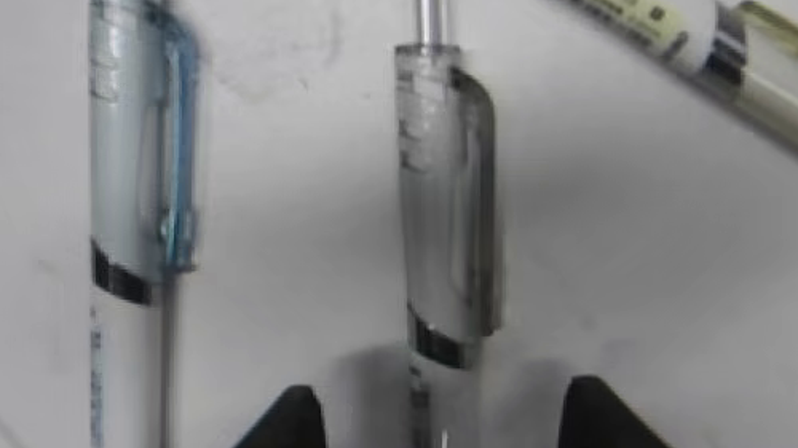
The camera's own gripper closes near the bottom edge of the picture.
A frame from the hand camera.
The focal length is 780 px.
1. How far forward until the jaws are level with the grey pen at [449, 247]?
1.5 cm
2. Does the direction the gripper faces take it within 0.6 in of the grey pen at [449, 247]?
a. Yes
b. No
b
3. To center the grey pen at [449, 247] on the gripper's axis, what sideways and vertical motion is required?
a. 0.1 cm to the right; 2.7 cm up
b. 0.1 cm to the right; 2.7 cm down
a
